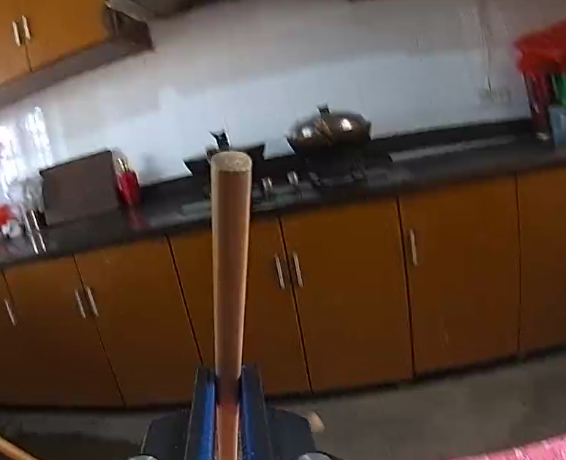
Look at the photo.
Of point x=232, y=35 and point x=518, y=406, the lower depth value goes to point x=518, y=406.
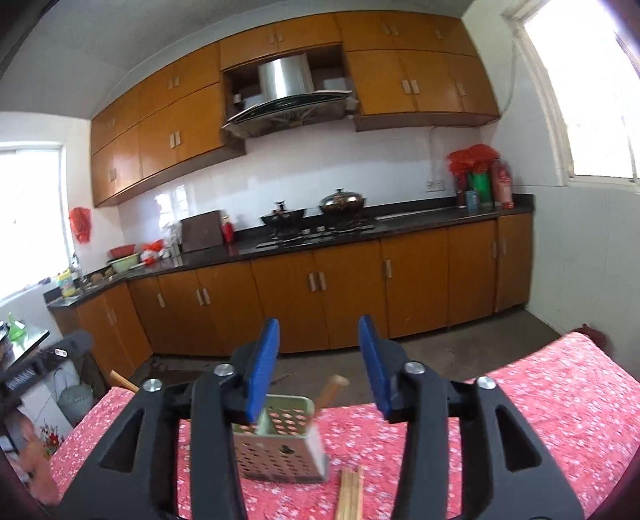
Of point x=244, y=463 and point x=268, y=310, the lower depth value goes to point x=244, y=463.
